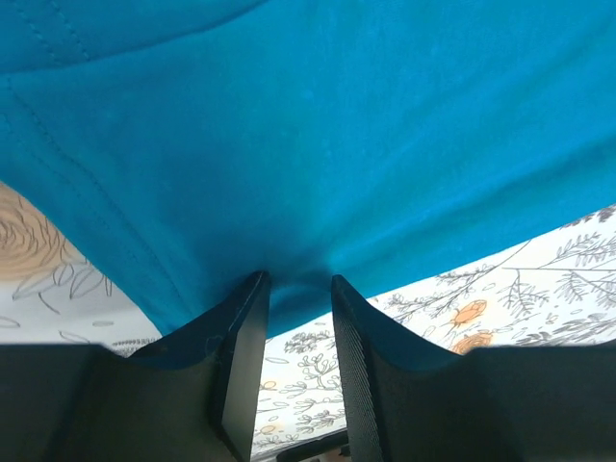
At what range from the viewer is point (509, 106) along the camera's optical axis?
12.6cm

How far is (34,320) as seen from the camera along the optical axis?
13.7 centimetres

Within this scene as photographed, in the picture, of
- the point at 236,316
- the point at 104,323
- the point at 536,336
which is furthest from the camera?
the point at 536,336

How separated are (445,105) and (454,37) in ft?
0.069

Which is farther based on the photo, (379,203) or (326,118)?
(379,203)

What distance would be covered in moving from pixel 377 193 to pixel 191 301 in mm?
79

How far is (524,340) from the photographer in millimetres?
246

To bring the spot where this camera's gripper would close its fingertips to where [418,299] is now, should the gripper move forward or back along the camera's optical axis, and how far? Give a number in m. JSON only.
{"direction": "forward", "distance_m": 0.037}

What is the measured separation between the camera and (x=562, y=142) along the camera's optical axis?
14.0 cm

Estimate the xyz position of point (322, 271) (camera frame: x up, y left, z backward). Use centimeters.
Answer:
(-1.5, -0.9, -15.1)

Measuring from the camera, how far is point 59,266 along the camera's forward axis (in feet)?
0.410

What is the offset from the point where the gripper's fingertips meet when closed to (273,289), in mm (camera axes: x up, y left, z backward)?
(-4, 9, -1)

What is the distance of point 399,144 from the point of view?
124mm

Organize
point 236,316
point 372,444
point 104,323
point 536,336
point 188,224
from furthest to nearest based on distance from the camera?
point 536,336
point 104,323
point 188,224
point 236,316
point 372,444

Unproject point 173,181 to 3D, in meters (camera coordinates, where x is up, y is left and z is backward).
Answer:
(0.016, 0.038, -0.112)

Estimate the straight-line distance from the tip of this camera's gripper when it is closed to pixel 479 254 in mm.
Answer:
85

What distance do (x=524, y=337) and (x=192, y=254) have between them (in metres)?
0.224

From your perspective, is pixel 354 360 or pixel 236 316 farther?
pixel 236 316

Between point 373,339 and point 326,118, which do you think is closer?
point 373,339

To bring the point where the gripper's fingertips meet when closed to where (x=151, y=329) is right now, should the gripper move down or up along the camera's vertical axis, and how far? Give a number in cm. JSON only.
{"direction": "down", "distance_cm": 2.1}

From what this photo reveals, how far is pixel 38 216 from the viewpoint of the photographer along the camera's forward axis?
0.112 m

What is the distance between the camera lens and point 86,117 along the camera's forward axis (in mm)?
96

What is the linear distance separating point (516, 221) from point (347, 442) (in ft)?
0.405

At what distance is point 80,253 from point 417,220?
0.122 m

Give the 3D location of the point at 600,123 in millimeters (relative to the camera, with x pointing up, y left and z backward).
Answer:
(41, -110, -137)

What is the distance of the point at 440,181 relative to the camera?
138 millimetres

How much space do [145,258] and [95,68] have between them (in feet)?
0.197
